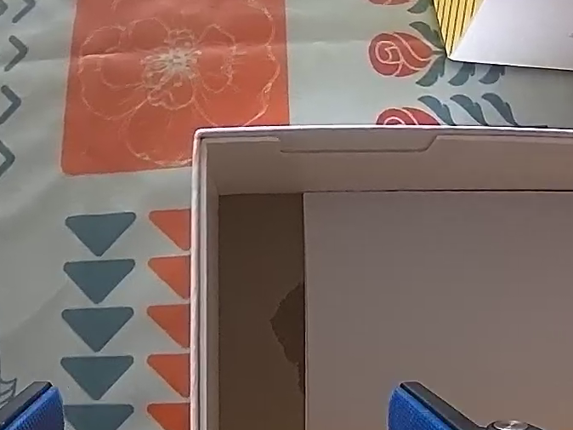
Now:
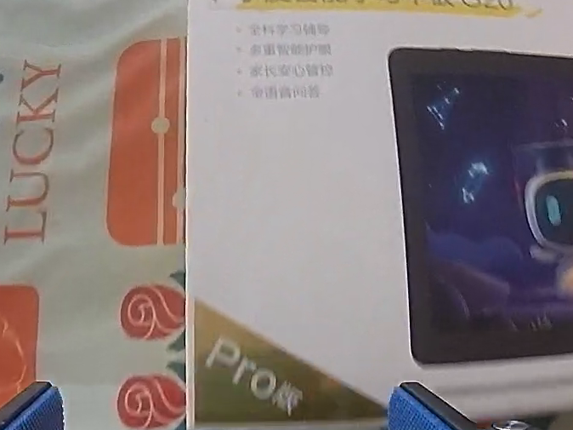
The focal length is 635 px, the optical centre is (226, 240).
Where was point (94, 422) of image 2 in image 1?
[349, 70]
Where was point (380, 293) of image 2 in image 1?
out of view
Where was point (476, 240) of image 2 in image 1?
out of view
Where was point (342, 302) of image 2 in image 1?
out of view
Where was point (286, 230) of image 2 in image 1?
out of view
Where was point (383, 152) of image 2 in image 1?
out of view
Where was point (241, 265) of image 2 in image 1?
out of view
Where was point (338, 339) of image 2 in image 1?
out of view
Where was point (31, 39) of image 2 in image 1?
out of view
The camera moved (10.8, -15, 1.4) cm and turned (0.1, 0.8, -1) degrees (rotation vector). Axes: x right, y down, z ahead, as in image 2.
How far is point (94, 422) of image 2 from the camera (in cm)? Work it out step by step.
In image 1: (349, 70)
Lens distortion: too large to triangulate
Depth ≈ 25.8 cm
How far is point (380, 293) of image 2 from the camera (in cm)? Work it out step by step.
In image 1: out of view, so can't triangulate
Depth ≈ 19.3 cm
